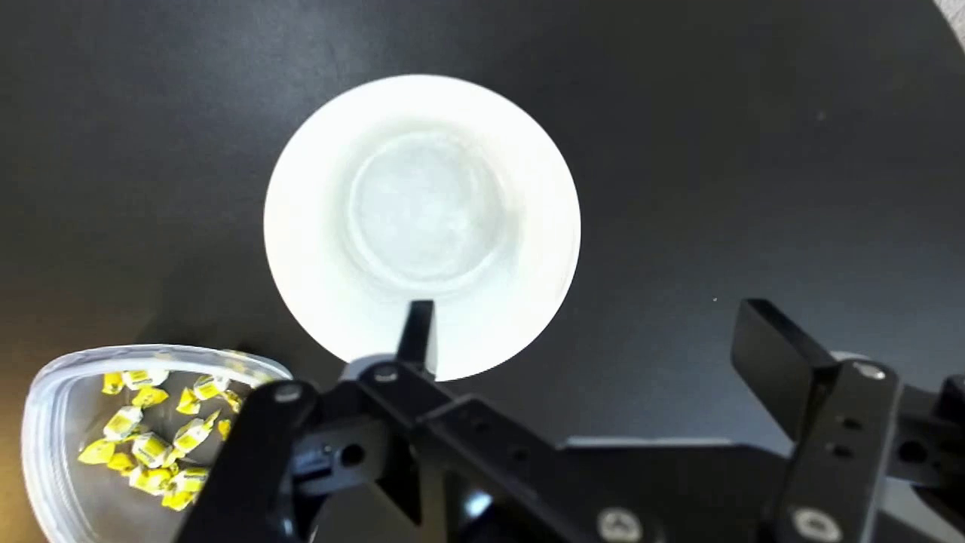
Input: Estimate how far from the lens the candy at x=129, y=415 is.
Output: 38.2 cm.
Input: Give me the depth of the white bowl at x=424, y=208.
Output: 35.7 cm.
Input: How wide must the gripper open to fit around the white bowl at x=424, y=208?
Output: 16.3 cm.
